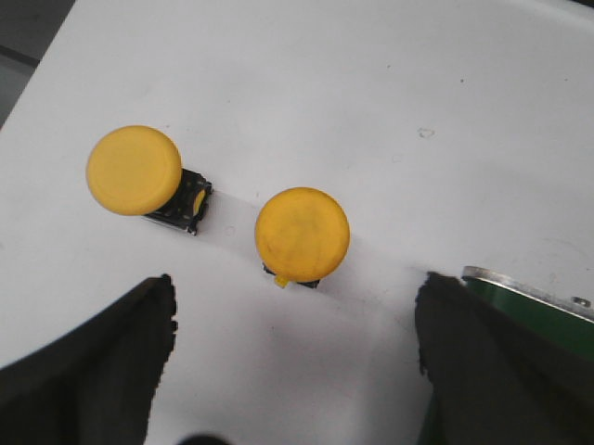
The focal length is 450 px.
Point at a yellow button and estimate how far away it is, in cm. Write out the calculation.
Position in the image: (135, 164)
Opposite edges: (86, 170), (181, 170)
Apparent span = 181 - 86 = 95 px
Actual span ≈ 3.8 cm
Distance from the camera = focal length · actual span / apparent span = 450 · 3.8 / 95 = 18.0 cm
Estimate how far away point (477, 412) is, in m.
0.093
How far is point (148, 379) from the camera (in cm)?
10.9
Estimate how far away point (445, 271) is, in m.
0.252
